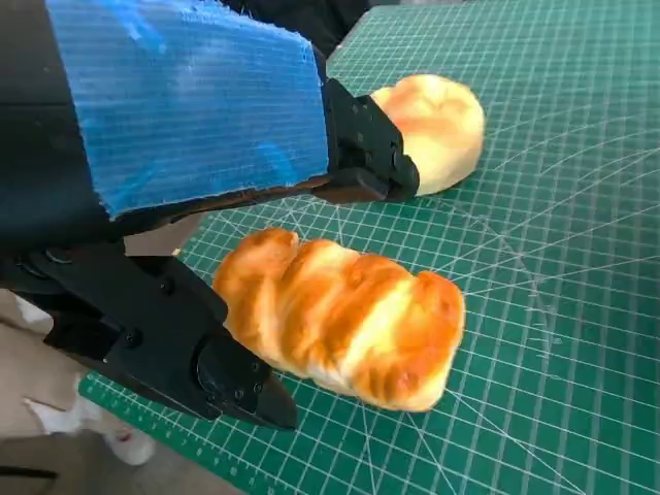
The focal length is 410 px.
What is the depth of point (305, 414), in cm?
17.5
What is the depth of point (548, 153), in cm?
23.7
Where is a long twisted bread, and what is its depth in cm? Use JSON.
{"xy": [345, 317], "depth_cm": 15.2}
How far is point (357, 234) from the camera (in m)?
0.232
